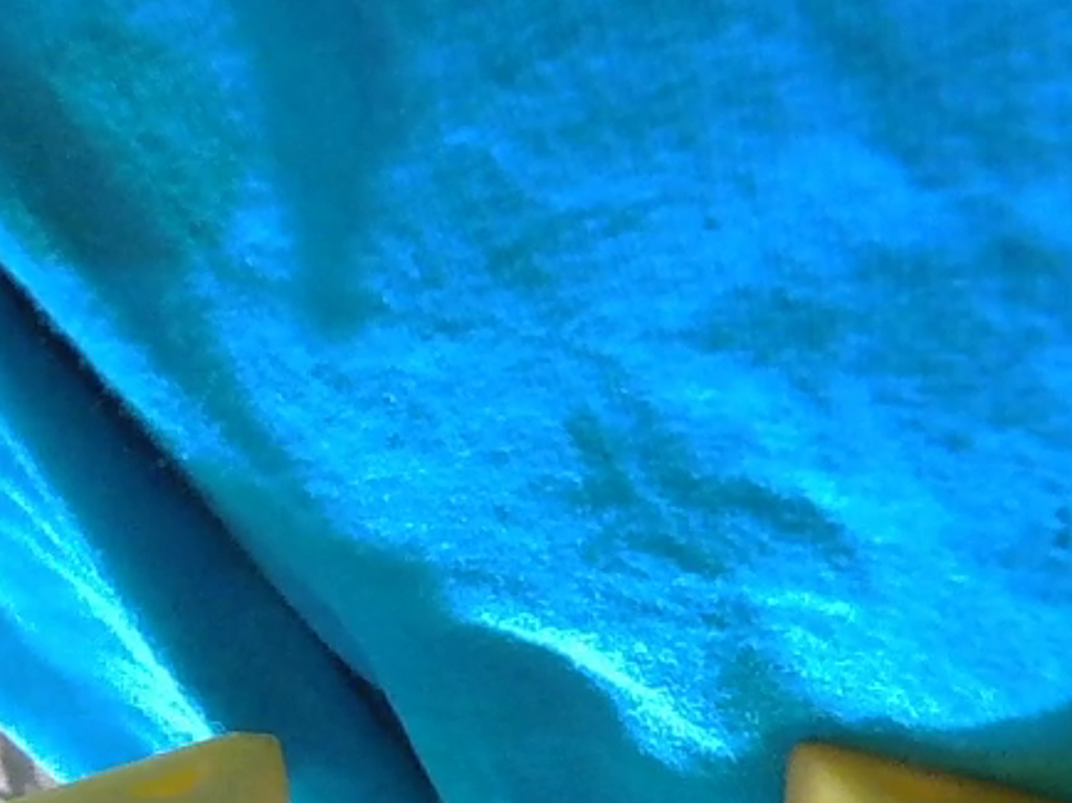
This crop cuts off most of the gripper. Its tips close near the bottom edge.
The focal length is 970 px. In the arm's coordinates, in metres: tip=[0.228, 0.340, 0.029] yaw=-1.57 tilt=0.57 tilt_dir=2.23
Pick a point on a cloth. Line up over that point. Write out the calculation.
Cloth: pixel (547, 327)
Going straight down, the gripper lands at: (569, 729)
Offset right in the image ≈ -0.006 m
Offset up in the image ≈ 0.046 m
Image right, in the arm's axes = (cos(yaw), sin(yaw)) = (cos(-1.57), sin(-1.57)) = (0.001, -1.000)
Image up, in the arm's axes = (-sin(yaw), cos(yaw)) = (1.000, 0.001)
Move = offset right × image right + offset up × image up = -0.006 × (0.001, -1.000) + 0.046 × (1.000, 0.001) = (0.046, 0.006) m
Goal = tip + move = (0.228, 0.340) + (0.046, 0.006) = (0.274, 0.346) m
Length of the move = √(0.046² + 0.006²) = 0.046 m
Lined up already (within 0.02 m)? 0.046 ≥ 0.02, so no
